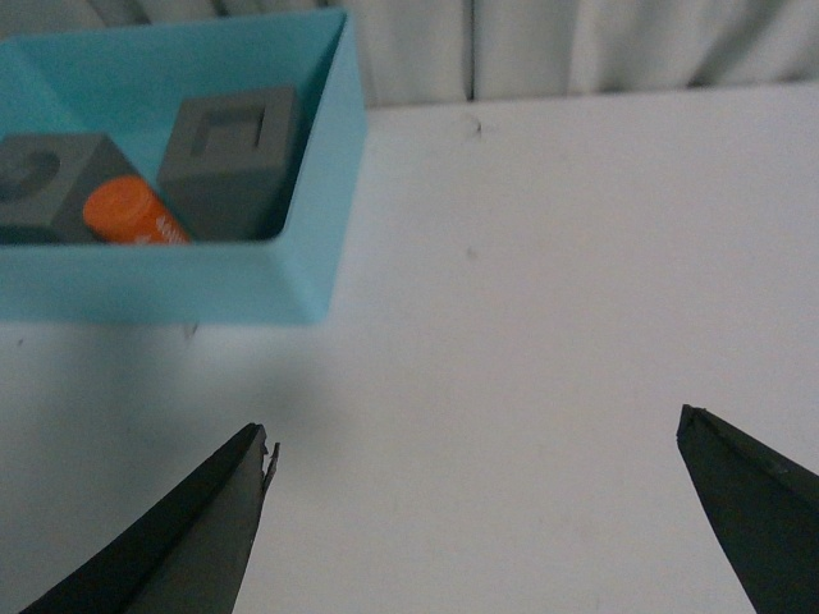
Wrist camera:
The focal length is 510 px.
(1) Right or left: which way to slide the gripper toward the orange cylinder seen at (x=123, y=210)?
Solution: For the orange cylinder seen at (x=123, y=210), it's left.
(2) Estimate depth: the orange cylinder seen at (x=123, y=210).
Solution: 34.4 cm or so.
